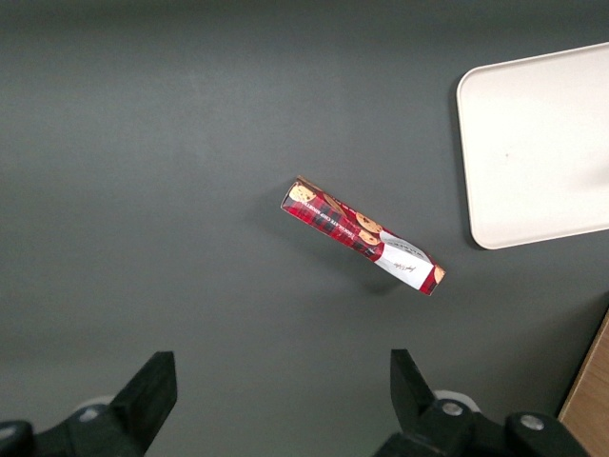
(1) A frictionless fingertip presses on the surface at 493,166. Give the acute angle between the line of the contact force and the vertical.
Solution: 0 degrees
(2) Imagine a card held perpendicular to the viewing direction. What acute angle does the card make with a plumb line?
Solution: 81 degrees
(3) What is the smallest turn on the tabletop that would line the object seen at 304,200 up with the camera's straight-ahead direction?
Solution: 62 degrees
